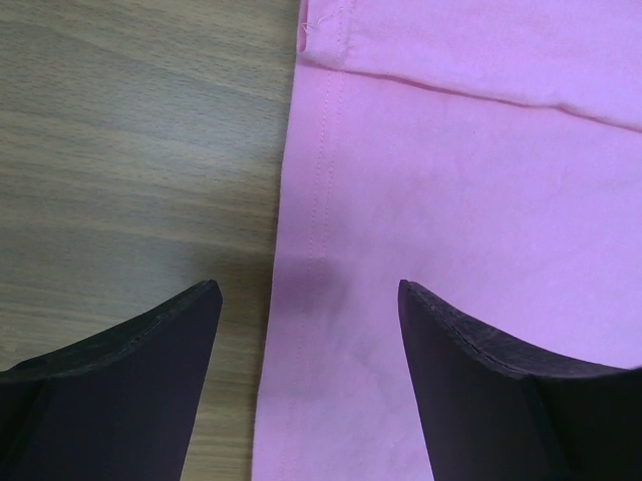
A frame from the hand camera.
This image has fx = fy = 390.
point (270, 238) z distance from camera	17.8 cm
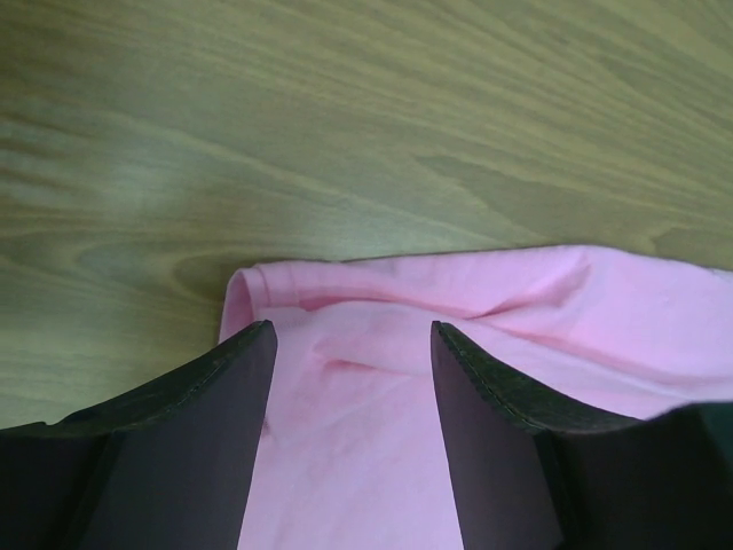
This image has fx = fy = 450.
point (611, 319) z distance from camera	28.9 cm
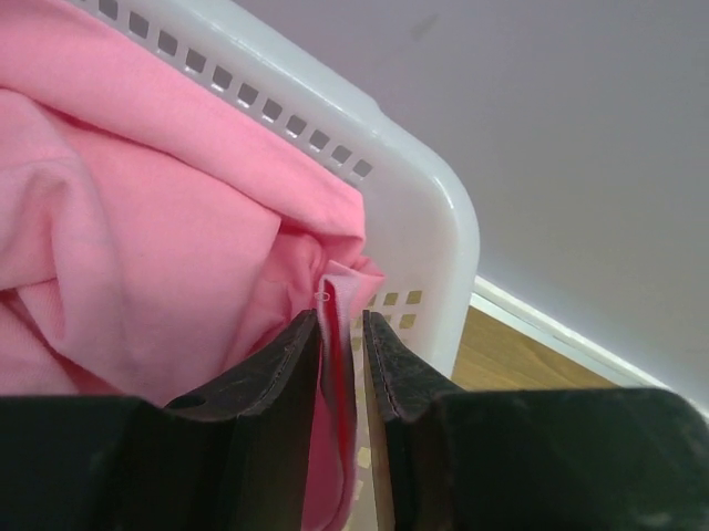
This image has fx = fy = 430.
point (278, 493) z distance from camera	7.1 cm
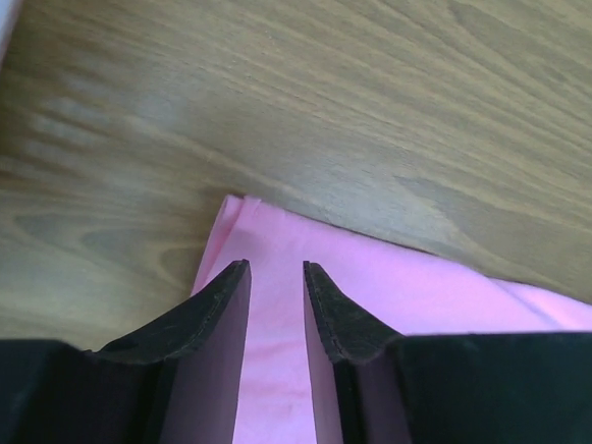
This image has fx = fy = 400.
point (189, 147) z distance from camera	18.5 cm
